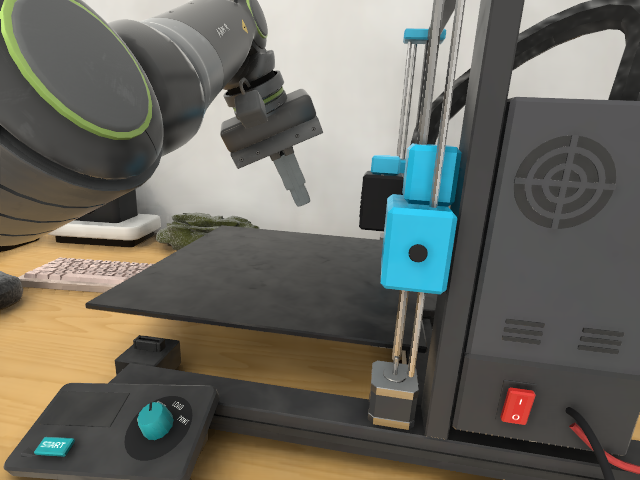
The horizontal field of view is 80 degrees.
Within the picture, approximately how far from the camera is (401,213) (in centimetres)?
27.9

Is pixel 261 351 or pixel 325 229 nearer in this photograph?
pixel 261 351

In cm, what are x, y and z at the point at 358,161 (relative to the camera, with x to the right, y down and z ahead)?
(9.8, -20.0, 96.9)

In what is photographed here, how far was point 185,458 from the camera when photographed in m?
0.306

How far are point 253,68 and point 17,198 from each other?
0.308 meters

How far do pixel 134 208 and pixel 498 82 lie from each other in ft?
3.162

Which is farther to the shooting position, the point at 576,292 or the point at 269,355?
the point at 269,355

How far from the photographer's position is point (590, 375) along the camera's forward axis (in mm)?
293

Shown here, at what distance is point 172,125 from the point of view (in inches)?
8.32

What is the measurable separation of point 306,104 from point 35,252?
0.794m

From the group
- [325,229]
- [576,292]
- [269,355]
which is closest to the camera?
[576,292]

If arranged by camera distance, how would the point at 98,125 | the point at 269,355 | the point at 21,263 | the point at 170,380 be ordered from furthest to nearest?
the point at 21,263, the point at 269,355, the point at 170,380, the point at 98,125

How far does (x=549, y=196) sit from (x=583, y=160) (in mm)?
30

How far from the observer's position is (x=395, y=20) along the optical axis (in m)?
0.870

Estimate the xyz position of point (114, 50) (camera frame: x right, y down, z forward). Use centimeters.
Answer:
(-8.5, -7.8, 15.8)

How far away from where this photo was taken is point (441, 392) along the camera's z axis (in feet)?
1.062

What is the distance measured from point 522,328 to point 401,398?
0.389 ft

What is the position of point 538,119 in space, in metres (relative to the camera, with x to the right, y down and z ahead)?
(0.146, -0.080, 0.254)

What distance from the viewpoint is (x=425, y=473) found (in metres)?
0.354

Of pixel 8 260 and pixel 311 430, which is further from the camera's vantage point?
pixel 8 260

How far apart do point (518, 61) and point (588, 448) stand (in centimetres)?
32.3

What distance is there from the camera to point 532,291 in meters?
0.286

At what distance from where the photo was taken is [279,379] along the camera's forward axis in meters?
0.476
